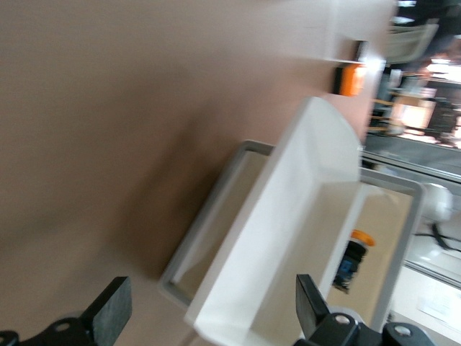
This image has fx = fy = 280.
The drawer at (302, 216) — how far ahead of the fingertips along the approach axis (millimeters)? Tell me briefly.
243 millimeters in the pointing direction.
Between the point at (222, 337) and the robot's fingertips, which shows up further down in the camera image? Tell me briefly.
The point at (222, 337) is further down in the camera image.
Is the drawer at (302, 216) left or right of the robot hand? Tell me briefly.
My answer: right.
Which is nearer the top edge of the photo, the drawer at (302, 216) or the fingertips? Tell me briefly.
The drawer at (302, 216) is nearer the top of the photo than the fingertips.
